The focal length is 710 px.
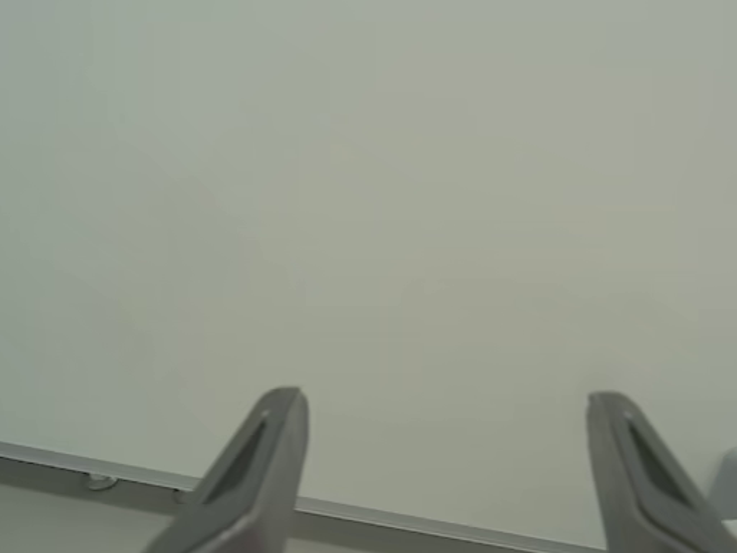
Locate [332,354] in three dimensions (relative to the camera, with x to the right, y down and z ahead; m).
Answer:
(-0.033, 0.074, 0.664)

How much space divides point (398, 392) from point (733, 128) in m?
0.365

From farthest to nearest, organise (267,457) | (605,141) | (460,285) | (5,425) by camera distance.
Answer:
(5,425) > (460,285) > (605,141) > (267,457)

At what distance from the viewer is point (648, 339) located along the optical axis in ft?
1.991

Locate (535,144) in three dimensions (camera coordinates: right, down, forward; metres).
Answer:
(0.133, -0.104, 0.565)

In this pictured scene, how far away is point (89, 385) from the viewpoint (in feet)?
2.372

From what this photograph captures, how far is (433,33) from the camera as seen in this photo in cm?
54.7

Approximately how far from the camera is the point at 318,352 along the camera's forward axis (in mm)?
665

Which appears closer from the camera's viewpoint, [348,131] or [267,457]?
[267,457]

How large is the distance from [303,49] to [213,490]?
0.519 meters

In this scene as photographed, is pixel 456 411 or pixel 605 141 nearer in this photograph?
pixel 605 141

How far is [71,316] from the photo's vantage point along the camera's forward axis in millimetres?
693

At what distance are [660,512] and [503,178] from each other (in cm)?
51.8

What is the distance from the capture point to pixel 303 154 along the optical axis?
0.597 metres

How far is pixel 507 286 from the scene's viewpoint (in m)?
0.610

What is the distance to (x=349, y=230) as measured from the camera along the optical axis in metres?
0.616

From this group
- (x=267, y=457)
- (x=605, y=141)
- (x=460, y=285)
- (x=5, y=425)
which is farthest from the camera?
(x=5, y=425)

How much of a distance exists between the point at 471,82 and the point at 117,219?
13.00 inches

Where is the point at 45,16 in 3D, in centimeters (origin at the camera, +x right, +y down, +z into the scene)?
(-25.2, -20.2, 58.9)

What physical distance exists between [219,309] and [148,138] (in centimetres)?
16.0

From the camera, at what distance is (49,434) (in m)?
0.756

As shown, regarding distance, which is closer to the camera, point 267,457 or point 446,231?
point 267,457

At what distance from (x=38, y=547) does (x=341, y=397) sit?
1.221ft
